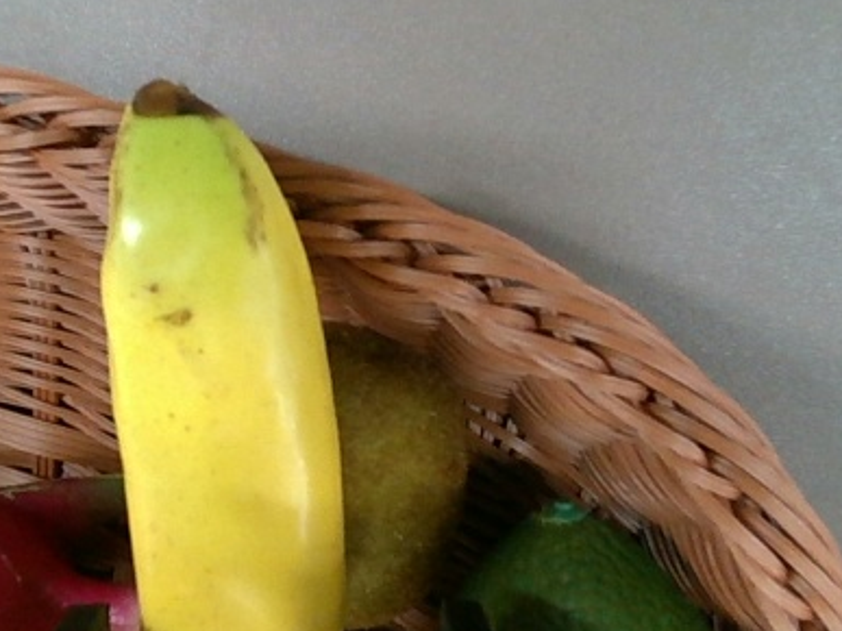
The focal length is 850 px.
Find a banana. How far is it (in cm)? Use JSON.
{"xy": [216, 333], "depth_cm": 13.5}
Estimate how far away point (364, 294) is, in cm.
17.1
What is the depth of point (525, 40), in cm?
20.4
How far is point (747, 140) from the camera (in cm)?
19.2
